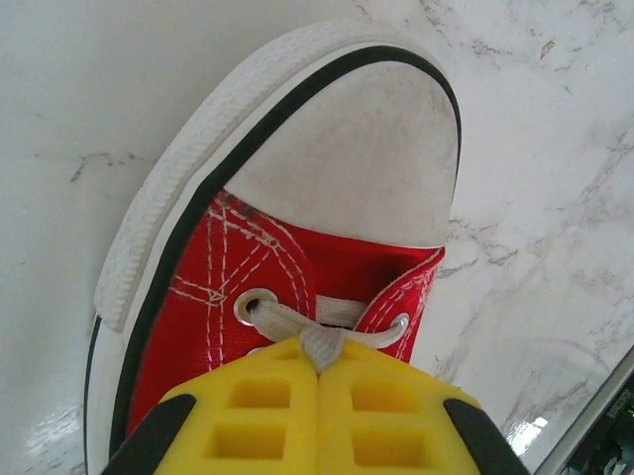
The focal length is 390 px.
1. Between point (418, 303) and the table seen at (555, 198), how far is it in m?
approximately 0.177 m
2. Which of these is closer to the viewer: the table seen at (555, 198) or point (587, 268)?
the table seen at (555, 198)
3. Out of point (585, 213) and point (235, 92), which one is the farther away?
point (585, 213)
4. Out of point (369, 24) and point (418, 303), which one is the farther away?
point (369, 24)
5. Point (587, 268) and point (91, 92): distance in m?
approximately 0.328 m
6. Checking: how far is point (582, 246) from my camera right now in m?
approximately 0.273 m
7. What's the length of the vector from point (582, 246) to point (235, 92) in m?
approximately 0.286 m
